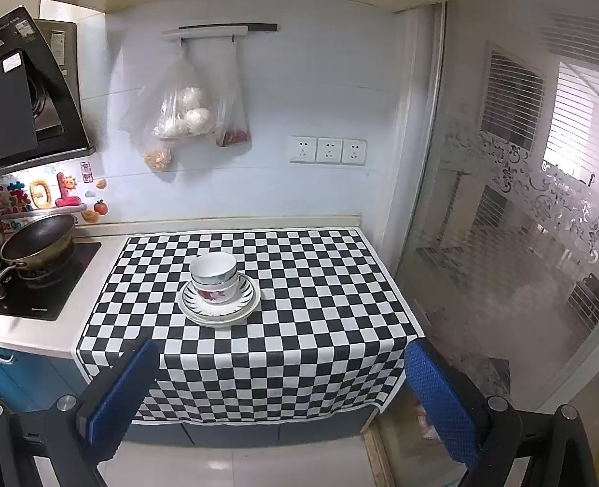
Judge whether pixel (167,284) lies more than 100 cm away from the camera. No.
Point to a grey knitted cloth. Grey knitted cloth not visible.
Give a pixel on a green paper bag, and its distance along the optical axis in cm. Not in frame.
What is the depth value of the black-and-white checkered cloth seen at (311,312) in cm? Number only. 74.8
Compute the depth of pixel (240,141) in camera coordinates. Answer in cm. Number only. 88.2
